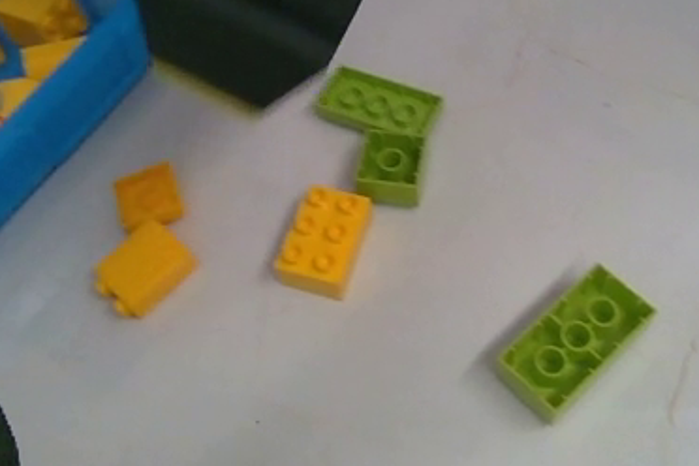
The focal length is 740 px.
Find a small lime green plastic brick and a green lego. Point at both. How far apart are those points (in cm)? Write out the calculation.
Small lime green plastic brick: pixel (551, 363), depth ~ 30.8 cm
Green lego: pixel (359, 100), depth ~ 40.3 cm
Difference in the image plane ~ 14.2 cm
Depth difference = 40.3 - 30.8 = 9.5 cm
Straight-line distance = sqrt(difference in the image plane**2 + depth difference**2) = sqrt(14.2**2 + 9.5**2) = 17.1 cm
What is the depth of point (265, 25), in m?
0.191
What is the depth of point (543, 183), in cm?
37.4
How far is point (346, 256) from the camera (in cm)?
34.2
